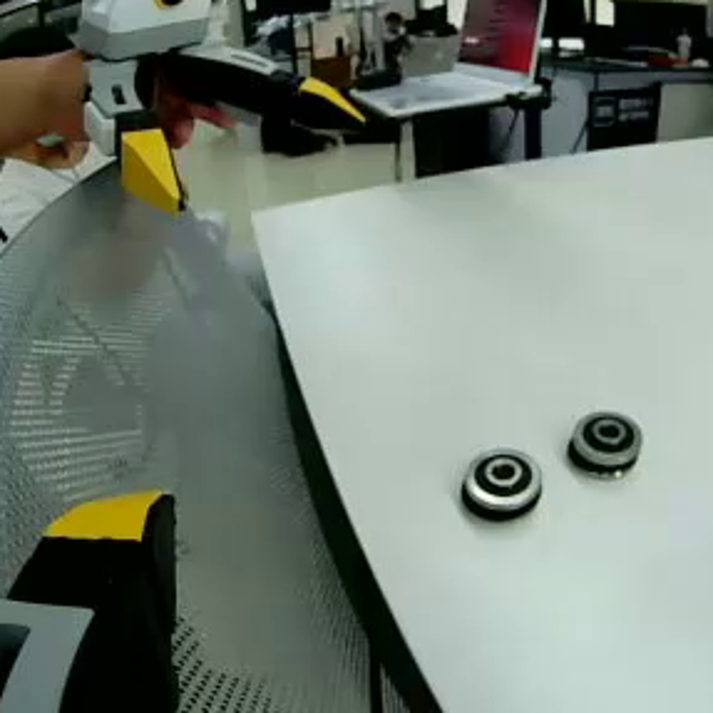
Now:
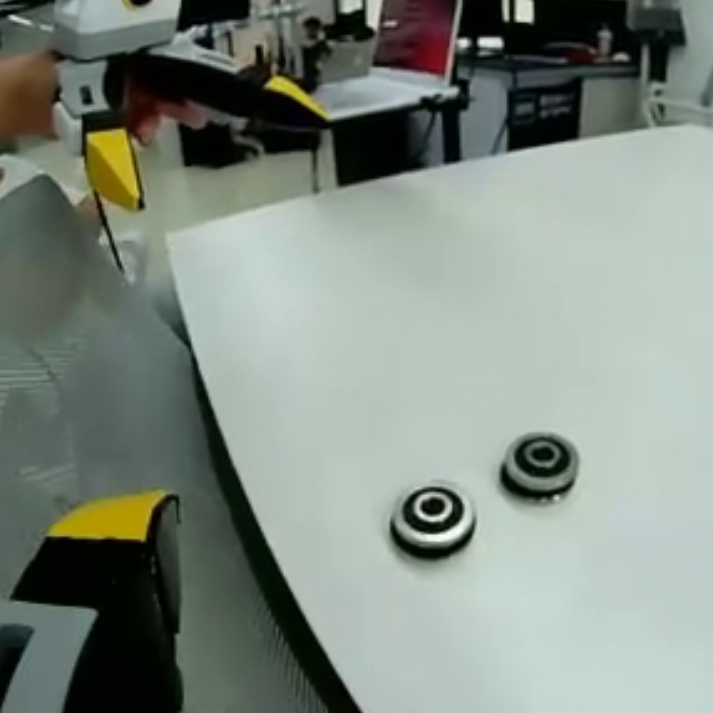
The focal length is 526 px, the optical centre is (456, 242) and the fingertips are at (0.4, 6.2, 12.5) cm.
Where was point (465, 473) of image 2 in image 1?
[534, 444]
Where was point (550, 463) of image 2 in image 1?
[615, 440]
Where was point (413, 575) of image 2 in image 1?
[481, 535]
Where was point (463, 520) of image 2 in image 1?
[530, 486]
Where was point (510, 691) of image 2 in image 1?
[569, 652]
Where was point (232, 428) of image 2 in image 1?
[314, 395]
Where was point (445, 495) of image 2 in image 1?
[515, 462]
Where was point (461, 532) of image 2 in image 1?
[528, 496]
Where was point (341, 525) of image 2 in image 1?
[413, 485]
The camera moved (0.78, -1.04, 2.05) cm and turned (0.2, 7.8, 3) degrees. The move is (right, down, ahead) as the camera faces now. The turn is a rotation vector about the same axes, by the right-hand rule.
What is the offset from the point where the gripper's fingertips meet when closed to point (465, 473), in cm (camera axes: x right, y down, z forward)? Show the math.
Same point in image 1: (534, 444)
Lens distortion: too large to triangulate
Estimated depth ≈ 28.6 cm
Right of the camera ≈ 0.6 cm
Down from the camera ≈ 13.4 cm
Offset = (right, down, depth) − fingertips = (0.6, 13.4, 28.6) − (0.4, 6.2, 12.5) = (0.2, 7.2, 16.1) cm
Between the fingers? no
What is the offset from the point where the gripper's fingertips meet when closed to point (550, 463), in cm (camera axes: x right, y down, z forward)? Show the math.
Same point in image 1: (615, 440)
Lens distortion: large, but it has little effect on this depth
Without the rotation = (615, 440) rotated by (-0.2, -7.8, -3) degrees = (549, 429)
Parallax in y = 429 − 463 = -34 px
Pixels from centre = 429 − 242 = 187 px
Depth = (focal length × move down − pixels from centre × move ahead) ÷ parallax = (526 × (-1.04) − 187 × 2.05) ÷ (-34) = (-547.04 − 383.35) ÷ (-34) = -930.39 ÷ (-34) = 27.4 cm
Right of the camera ≈ 5.3 cm
Down from the camera ≈ 12.4 cm
Offset = (right, down, depth) − fingertips = (5.3, 12.4, 27.4) − (0.4, 6.2, 12.5) = (4.9, 6.2, 14.9) cm
Between the fingers? no
